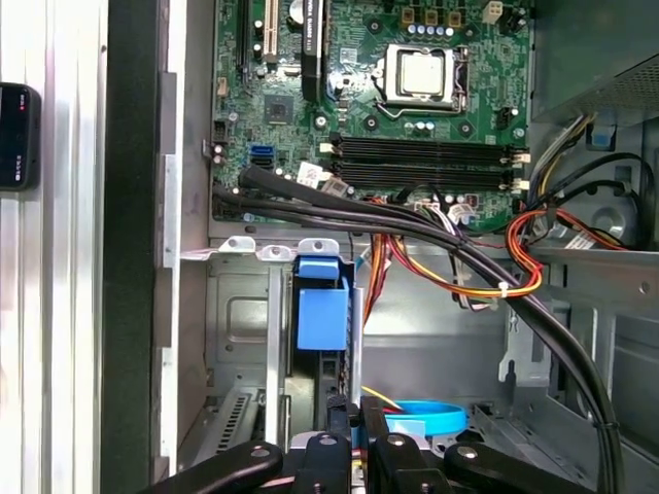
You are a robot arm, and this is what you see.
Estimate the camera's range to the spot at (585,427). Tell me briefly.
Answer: About 24.5 centimetres from the camera.
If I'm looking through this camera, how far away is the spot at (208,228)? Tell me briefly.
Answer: 31.3 centimetres or so.
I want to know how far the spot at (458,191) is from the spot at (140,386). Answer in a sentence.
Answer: I get 25.6 centimetres.
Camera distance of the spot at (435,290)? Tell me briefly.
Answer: About 33.8 centimetres.
